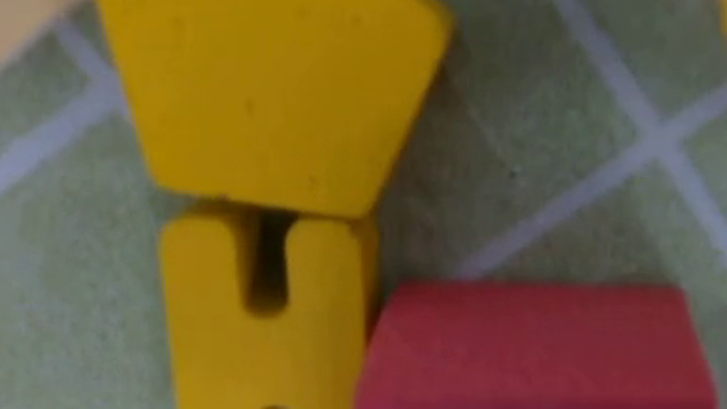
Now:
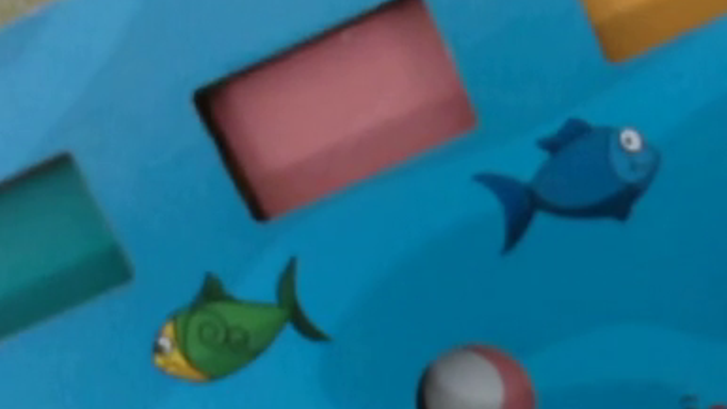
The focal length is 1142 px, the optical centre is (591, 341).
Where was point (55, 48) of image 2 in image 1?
out of view
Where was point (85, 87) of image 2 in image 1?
out of view
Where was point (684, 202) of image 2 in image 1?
out of view
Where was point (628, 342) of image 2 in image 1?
out of view
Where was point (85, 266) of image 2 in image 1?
out of view
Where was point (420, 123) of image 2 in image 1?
out of view
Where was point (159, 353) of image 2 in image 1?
out of view
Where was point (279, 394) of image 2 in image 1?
out of view
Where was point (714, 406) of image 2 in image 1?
out of view
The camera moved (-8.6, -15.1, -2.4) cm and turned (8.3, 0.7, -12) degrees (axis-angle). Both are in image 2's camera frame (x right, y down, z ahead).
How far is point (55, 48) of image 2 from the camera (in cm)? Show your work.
Match in image 1: out of view, so can't triangulate
Depth ≈ 11.4 cm
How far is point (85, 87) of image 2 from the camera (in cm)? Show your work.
Match in image 1: out of view, so can't triangulate
Depth ≈ 11.5 cm
